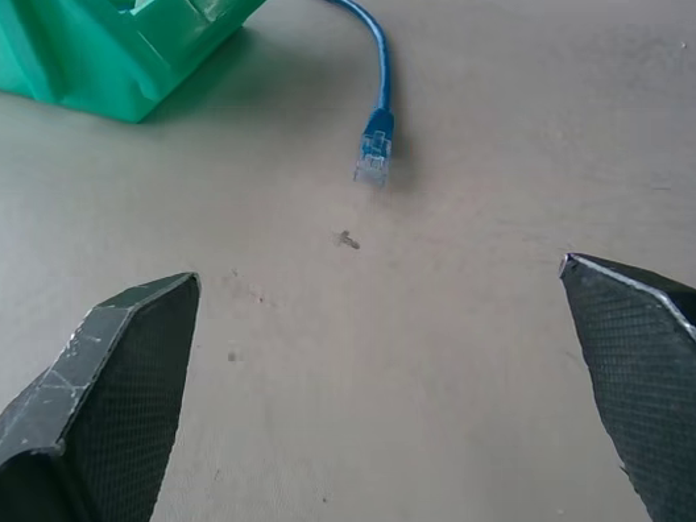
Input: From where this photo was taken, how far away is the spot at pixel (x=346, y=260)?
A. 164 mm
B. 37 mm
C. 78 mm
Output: A
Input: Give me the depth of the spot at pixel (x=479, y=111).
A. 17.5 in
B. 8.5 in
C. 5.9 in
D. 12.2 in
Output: B
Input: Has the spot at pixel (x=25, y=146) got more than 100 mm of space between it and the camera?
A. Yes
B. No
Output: A
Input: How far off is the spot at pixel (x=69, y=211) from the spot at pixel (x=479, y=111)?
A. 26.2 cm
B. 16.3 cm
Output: B
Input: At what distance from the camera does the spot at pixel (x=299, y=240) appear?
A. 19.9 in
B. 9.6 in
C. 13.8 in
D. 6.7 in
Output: D
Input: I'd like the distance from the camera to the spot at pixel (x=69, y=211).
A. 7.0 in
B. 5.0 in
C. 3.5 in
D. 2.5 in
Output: A
